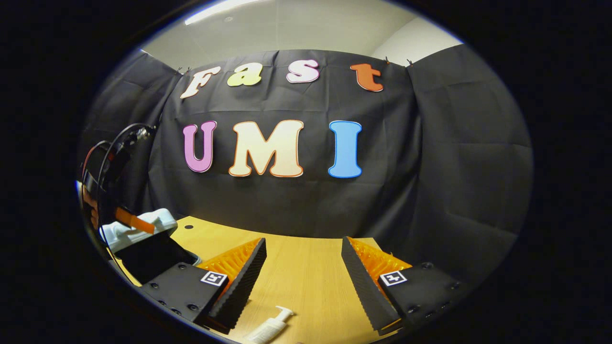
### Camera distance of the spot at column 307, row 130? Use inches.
30 inches.

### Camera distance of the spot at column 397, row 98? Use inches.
29 inches.

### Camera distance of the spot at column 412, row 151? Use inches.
29 inches.

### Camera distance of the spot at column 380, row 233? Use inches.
31 inches.

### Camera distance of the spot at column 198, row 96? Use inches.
30 inches.

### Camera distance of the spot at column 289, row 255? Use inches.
23 inches.

